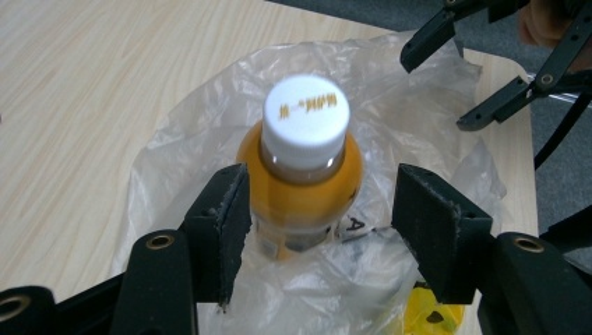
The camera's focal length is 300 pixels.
i need the depth for the bottle at column 300, row 182
Report lengths in inches. -> about 4.6 inches
What is the distance between the camera and the surface at column 553, row 110, in inches? -> about 44.0 inches
I'm trying to figure out if the surface at column 173, row 243 or the white cap at column 305, row 110 is closer to the camera. Which? -> the surface at column 173, row 243
